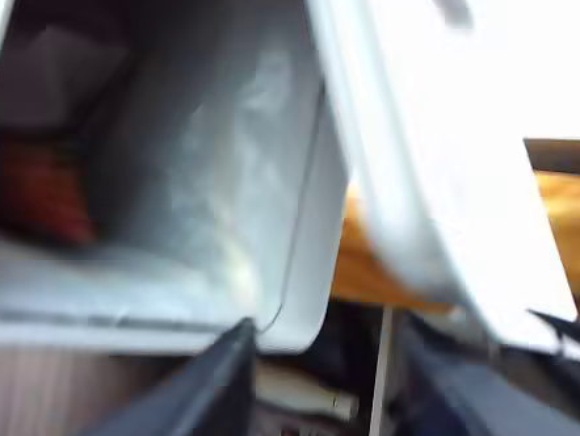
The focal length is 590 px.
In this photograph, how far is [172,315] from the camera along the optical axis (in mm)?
281

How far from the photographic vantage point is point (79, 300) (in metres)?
0.238

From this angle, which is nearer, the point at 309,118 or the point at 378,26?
the point at 378,26

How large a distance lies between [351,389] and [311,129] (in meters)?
0.760

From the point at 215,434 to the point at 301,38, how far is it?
0.300m

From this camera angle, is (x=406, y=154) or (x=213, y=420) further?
(x=406, y=154)

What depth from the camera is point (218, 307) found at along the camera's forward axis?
1.036 feet

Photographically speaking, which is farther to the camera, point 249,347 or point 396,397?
point 396,397

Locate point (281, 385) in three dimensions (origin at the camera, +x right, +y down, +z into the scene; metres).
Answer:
(-0.015, 0.313, 1.114)

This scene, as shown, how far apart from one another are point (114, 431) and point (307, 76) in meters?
0.312

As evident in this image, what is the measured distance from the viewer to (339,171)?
407 millimetres

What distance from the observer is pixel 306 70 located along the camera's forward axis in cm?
37.0

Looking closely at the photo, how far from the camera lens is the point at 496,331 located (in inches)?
5.88

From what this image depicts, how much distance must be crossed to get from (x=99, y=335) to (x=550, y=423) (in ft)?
0.622

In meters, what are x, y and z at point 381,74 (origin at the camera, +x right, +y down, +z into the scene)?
(0.022, -0.034, 0.139)

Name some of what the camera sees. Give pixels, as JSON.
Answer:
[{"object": "lid", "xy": [431, 143]}]

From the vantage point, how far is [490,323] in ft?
0.482

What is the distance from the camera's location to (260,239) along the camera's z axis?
0.348 m
